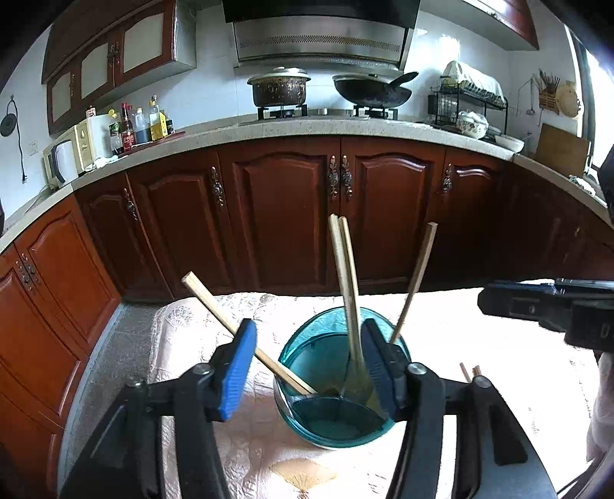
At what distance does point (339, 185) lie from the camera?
2.515 ft

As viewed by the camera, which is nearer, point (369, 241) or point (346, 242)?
point (346, 242)

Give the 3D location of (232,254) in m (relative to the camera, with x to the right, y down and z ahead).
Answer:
(-0.297, -0.038, 0.915)

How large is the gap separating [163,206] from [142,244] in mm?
232

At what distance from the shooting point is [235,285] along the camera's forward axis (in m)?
1.016

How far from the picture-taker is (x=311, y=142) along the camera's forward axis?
674 millimetres

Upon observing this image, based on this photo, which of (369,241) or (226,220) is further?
(369,241)

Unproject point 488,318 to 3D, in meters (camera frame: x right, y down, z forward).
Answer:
(0.310, 0.094, 0.305)

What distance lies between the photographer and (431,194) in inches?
30.76

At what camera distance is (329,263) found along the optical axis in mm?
964

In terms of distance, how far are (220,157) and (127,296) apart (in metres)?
0.972

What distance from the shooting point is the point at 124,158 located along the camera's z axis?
0.616 meters

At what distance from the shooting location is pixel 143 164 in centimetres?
65.5

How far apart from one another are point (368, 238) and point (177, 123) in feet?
3.994

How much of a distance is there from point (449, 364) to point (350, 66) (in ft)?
4.390

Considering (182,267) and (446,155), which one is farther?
(182,267)

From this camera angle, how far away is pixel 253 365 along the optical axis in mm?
294

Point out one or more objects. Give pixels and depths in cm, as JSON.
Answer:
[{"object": "cup", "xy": [334, 415], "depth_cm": 18.8}, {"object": "chopsticks", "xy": [345, 292], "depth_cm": 20.2}]
